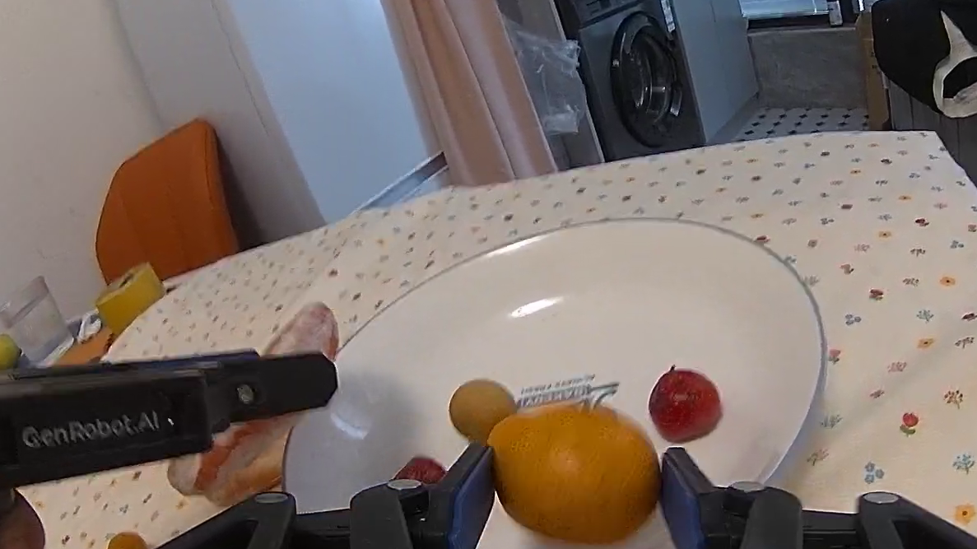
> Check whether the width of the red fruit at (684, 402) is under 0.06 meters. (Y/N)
Y
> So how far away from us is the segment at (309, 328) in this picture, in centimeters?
~19.7 centimeters
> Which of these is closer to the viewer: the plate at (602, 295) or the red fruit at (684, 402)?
the red fruit
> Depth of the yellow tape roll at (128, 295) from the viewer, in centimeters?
~50.4 centimeters
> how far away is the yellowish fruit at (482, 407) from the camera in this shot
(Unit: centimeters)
~22.6 centimeters
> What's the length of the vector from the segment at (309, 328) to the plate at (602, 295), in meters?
~0.134 meters
